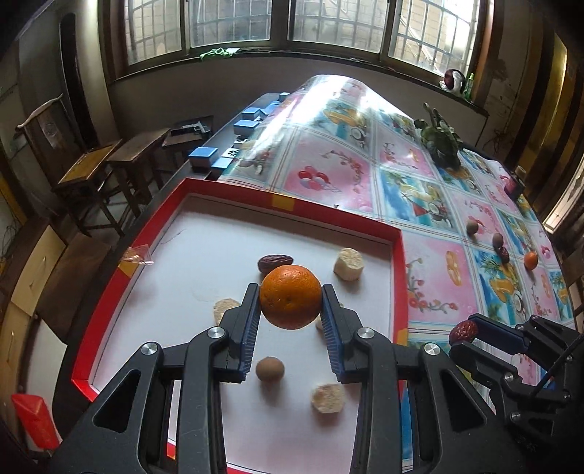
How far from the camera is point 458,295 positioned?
21.1 cm

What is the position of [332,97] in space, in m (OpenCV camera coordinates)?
(0.094, -0.305, 0.410)

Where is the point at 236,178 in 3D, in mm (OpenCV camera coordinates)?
(-70, -79, 286)

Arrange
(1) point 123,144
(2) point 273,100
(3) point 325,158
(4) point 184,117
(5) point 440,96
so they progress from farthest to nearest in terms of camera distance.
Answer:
(4) point 184,117 > (1) point 123,144 > (5) point 440,96 > (2) point 273,100 > (3) point 325,158

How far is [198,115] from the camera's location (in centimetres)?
124.3

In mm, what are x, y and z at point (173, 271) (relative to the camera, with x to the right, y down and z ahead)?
(-115, 32, 201)

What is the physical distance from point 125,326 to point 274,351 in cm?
14.2

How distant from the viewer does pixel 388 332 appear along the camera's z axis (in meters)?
0.181

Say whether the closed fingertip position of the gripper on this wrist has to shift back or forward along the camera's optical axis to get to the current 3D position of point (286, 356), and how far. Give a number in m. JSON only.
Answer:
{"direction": "forward", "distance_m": 0.033}

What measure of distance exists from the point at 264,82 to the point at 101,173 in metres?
1.071

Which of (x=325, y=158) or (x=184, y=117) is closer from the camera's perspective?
(x=325, y=158)

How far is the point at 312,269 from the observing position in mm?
218

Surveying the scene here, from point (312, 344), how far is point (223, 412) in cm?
9.4

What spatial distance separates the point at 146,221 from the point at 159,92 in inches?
57.94

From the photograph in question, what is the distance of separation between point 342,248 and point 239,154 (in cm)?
20.5

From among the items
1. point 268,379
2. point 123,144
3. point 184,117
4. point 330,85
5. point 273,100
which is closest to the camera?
point 268,379

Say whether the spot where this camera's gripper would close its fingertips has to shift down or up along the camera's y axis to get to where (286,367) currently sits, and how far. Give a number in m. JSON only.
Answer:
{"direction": "down", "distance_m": 0.068}

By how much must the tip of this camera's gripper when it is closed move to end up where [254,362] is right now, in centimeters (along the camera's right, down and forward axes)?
(-2.8, 6.4, 2.7)

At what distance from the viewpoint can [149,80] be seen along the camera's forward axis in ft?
3.368

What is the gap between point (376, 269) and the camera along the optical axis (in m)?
0.225

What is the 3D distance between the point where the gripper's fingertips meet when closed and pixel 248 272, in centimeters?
8.8

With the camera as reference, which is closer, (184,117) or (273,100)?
(273,100)

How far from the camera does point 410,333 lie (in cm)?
18.6

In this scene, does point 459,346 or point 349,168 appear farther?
point 349,168

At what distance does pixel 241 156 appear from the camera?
310mm

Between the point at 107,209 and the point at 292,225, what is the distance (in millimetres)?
1283

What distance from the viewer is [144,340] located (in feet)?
0.506
